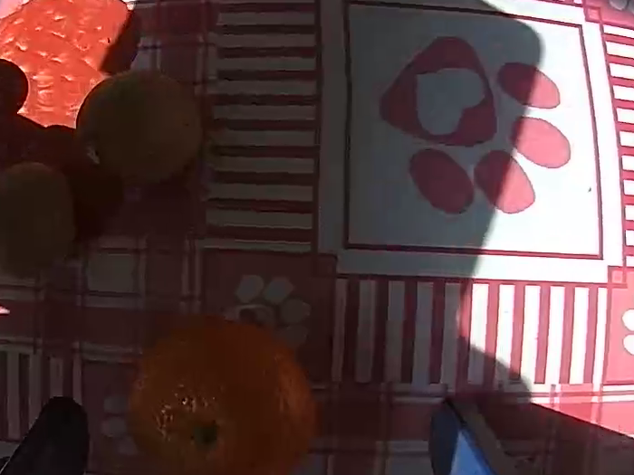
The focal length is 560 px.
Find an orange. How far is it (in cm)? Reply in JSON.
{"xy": [223, 409], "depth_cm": 9.6}
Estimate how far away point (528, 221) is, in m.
0.12
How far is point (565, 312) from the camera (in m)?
0.12
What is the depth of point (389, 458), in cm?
12.0
